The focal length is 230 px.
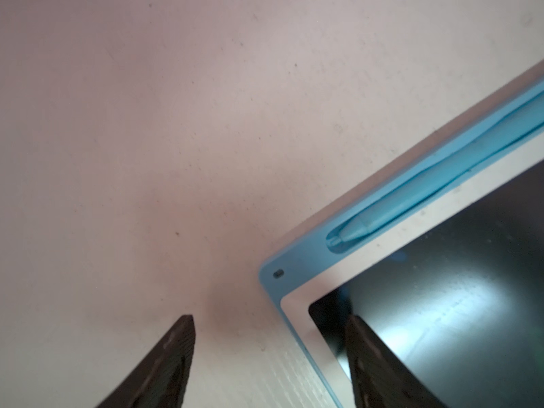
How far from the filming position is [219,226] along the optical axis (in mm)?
103

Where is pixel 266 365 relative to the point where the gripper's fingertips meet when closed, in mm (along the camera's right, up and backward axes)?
(0, -21, -11)

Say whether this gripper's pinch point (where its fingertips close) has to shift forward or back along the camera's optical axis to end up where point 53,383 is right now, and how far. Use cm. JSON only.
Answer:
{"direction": "forward", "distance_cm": 2.0}

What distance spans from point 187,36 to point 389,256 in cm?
12.3

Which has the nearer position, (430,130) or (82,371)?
(430,130)

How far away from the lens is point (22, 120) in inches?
4.14

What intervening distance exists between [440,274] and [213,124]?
4.46 inches

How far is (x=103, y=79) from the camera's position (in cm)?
10.1

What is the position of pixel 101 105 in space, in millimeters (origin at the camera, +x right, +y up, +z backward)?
(-79, 42, -102)

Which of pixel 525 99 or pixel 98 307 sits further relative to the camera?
pixel 98 307

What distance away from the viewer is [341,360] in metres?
0.10

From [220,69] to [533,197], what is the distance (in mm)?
134

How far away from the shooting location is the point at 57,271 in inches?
4.36

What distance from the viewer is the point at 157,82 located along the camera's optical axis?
99 millimetres

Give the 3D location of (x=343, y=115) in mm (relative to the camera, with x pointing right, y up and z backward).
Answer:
(29, 34, -94)

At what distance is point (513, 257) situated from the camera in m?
0.09

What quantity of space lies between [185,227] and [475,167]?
0.401ft

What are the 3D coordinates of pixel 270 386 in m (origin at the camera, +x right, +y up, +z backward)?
(-0.001, -0.080, -0.108)

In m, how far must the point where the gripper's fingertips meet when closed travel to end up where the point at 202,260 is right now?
0.04

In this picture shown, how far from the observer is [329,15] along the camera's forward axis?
0.299 feet

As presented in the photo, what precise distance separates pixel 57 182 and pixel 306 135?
119 millimetres

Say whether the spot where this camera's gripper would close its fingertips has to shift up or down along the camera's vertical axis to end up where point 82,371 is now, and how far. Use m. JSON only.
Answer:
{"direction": "down", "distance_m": 0.031}

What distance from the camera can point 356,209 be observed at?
96 mm

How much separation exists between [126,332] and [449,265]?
0.491 ft
